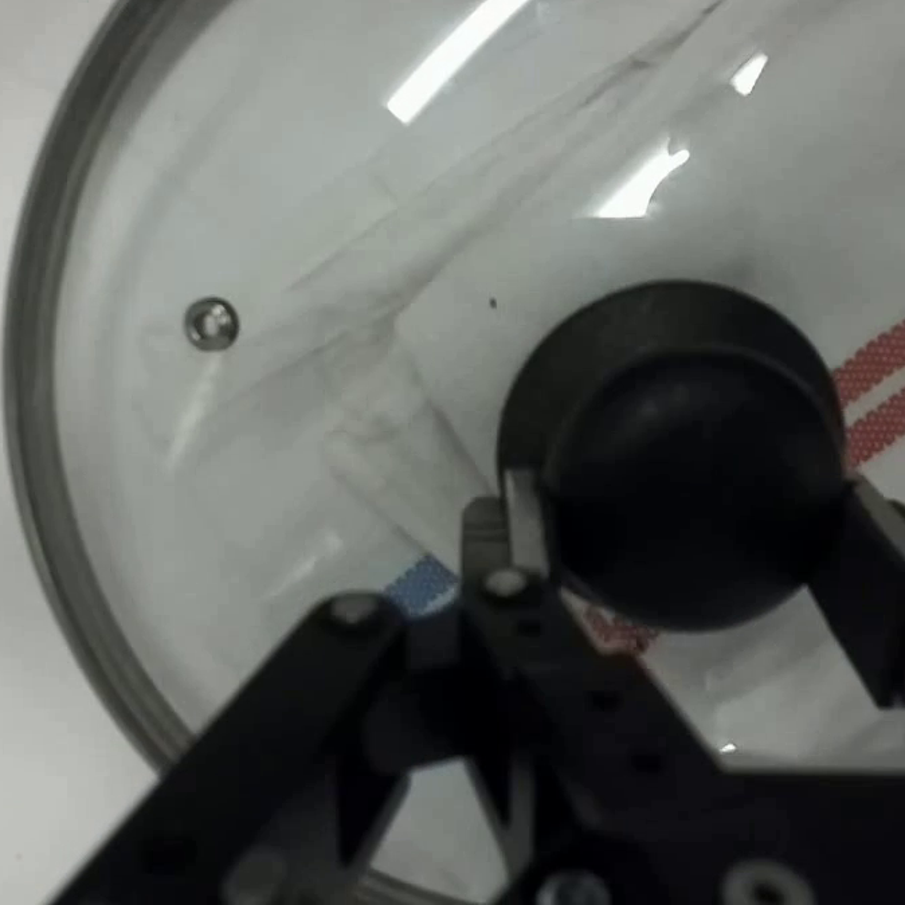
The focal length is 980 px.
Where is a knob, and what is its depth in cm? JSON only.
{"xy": [690, 477], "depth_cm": 15.6}
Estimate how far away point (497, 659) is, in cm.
11.0
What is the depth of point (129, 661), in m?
0.214
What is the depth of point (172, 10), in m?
0.200
